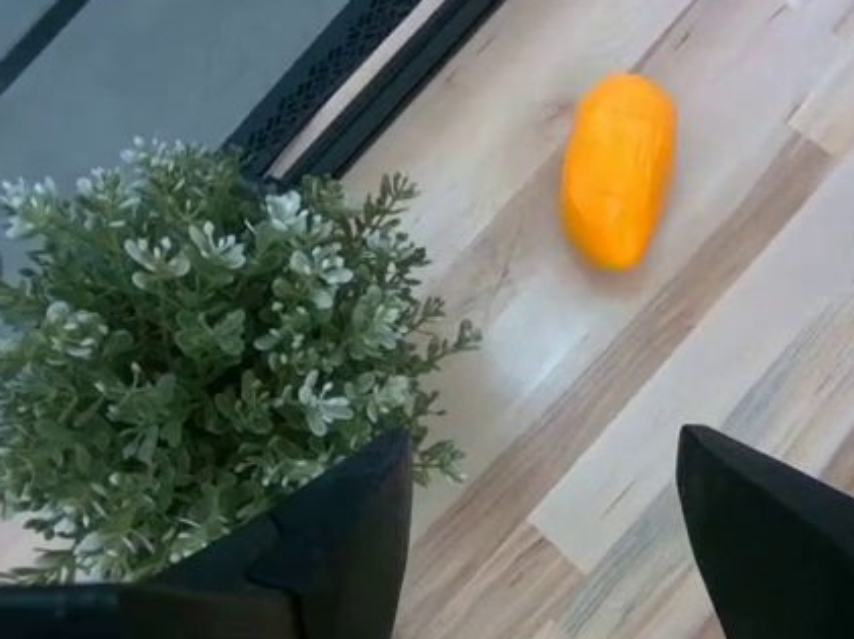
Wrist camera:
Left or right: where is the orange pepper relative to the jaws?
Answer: right
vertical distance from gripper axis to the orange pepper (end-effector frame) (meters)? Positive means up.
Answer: +0.024
